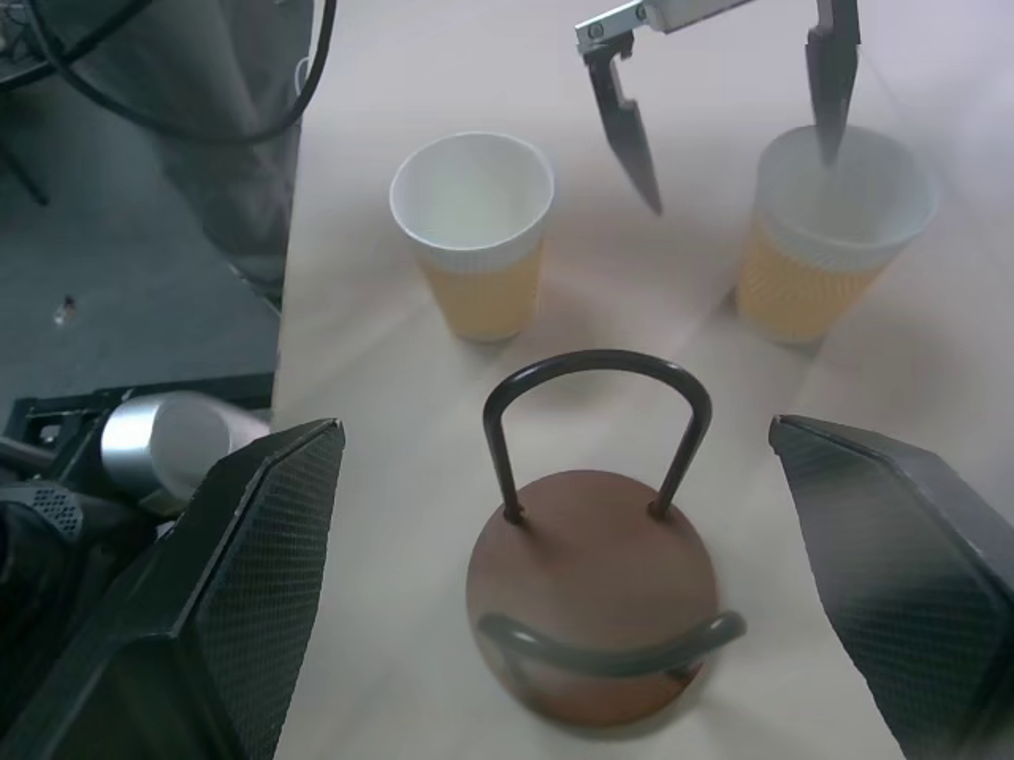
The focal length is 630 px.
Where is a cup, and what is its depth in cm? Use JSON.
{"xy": [472, 193], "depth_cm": 30.1}
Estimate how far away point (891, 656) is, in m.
0.07
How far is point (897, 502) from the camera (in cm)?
7.2
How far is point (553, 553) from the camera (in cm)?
27.2
